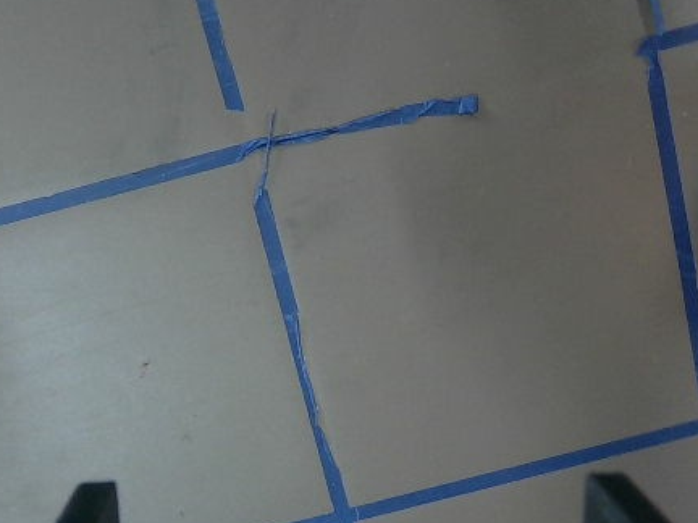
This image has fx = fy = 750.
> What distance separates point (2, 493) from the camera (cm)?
45.7 cm
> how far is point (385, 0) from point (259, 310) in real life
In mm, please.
194 mm
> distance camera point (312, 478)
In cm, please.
47.2 cm
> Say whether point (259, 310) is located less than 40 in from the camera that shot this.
Yes
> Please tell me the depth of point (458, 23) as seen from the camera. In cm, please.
42.5 cm
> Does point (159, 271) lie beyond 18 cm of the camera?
Yes
